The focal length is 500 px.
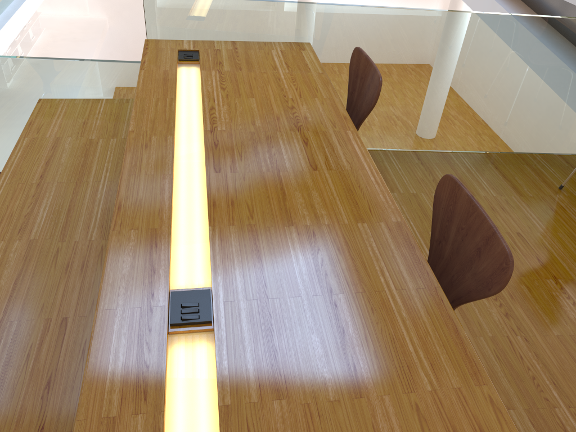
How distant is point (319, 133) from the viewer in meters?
1.68

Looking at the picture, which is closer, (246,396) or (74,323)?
(246,396)

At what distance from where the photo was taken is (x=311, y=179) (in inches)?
57.3

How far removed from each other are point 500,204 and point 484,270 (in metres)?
1.43

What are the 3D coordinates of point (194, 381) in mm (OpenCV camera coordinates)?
(-174, 309, 935)

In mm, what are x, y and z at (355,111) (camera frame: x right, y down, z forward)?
(283, -442, 2103)

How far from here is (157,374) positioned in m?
0.91

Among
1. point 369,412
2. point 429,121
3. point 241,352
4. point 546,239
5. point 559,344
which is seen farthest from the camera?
point 429,121

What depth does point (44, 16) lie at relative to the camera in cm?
1186

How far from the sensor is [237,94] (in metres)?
1.86

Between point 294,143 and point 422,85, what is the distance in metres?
1.28

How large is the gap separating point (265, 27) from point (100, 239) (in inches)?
51.0

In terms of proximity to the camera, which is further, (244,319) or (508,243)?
(508,243)

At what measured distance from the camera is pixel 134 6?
474 inches

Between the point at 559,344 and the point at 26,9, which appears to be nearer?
the point at 559,344

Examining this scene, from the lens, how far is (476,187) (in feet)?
8.53

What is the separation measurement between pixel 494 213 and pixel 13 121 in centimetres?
245

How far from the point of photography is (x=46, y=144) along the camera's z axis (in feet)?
6.79

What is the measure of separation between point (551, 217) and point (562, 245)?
0.68 ft

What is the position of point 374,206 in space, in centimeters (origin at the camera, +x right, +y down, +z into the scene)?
(24, -3, 137)

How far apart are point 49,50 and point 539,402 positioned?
1112 centimetres

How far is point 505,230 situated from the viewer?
2326 mm

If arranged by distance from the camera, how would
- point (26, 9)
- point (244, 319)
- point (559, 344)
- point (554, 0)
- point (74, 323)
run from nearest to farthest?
1. point (244, 319)
2. point (74, 323)
3. point (559, 344)
4. point (554, 0)
5. point (26, 9)
